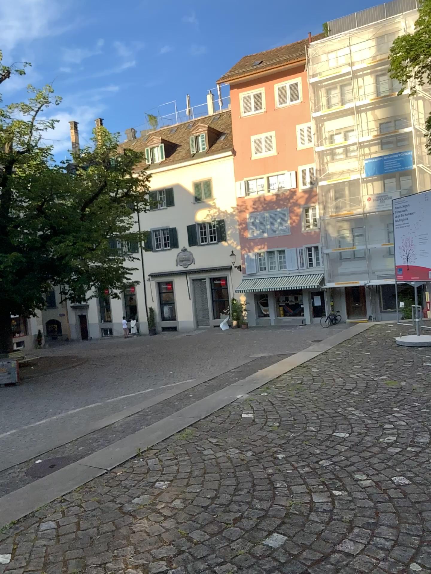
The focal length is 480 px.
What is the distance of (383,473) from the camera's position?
2910mm

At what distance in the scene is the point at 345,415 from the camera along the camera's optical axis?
13.5ft

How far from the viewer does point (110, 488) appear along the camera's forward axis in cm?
297

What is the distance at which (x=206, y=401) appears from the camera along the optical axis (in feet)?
16.0

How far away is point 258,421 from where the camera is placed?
4.09 metres

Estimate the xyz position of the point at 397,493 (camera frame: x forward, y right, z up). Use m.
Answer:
(2.66, 1.01, -1.18)

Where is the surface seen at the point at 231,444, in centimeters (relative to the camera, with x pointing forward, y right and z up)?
(360, 13, -122)

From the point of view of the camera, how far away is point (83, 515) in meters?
2.66

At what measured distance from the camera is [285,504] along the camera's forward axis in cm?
261

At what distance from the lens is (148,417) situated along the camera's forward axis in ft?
15.1

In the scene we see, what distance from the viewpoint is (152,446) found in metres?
3.68

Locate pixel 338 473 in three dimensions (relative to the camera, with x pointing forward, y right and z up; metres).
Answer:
(2.95, 0.76, -1.18)

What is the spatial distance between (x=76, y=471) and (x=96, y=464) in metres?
0.15

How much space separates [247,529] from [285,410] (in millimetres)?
2028
